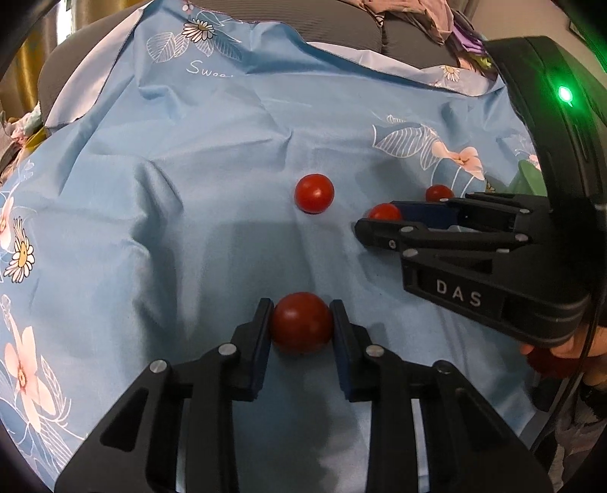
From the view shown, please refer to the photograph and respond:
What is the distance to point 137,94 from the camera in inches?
8.20

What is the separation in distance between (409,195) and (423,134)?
0.289 ft

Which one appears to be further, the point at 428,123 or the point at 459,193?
the point at 428,123

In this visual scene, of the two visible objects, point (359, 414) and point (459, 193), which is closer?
point (359, 414)

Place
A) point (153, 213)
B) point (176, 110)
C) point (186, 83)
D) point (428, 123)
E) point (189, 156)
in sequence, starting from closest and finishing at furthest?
point (153, 213)
point (189, 156)
point (176, 110)
point (186, 83)
point (428, 123)

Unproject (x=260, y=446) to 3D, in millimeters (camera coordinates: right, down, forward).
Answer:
(-22, 99, 83)

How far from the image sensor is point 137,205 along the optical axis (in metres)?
0.107

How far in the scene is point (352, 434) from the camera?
0.304 ft

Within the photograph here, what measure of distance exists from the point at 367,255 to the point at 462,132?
31.2 centimetres

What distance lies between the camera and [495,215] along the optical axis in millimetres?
107

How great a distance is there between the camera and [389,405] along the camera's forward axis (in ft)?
0.168

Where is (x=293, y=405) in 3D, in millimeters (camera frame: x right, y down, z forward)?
(-5, 80, 99)

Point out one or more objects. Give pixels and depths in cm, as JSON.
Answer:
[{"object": "loose tomato", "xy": [314, 192], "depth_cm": 15.0}, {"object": "blue flowered cloth", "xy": [213, 144], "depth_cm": 14.7}]

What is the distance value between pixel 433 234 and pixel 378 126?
5.93 inches

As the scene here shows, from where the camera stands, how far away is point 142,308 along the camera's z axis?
0.084 meters

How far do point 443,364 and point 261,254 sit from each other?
11.4 cm

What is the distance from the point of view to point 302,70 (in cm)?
34.0

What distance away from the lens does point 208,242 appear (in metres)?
0.138
